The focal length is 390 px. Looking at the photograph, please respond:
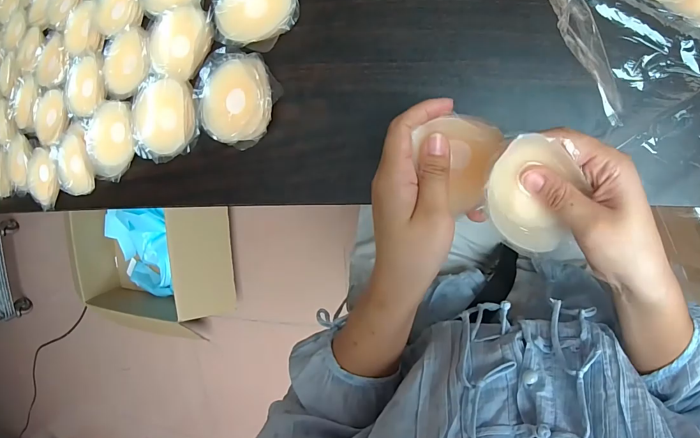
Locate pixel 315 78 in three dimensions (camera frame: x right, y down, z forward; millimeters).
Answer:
(-31, -114, 308)

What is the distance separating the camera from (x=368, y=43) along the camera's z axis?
29.3cm

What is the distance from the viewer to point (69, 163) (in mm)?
365

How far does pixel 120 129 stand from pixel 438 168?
312 millimetres

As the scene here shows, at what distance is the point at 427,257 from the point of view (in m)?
0.240

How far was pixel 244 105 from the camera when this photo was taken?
30.2cm

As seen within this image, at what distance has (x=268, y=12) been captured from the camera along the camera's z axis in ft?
0.931

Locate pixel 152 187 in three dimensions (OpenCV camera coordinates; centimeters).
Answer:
(-19.8, -3.1, 35.6)

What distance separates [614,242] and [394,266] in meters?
0.133

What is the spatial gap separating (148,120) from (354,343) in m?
0.259

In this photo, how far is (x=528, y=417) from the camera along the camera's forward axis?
223mm

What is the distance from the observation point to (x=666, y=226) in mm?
632

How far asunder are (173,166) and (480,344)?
31.3 cm

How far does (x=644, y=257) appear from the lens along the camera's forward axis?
0.585 ft

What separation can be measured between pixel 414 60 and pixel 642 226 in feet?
0.674

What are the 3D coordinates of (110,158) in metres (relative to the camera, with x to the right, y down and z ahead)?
(-0.246, -0.061, 0.342)

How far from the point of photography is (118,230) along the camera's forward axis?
1.235m

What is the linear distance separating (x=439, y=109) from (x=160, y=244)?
1.199 metres
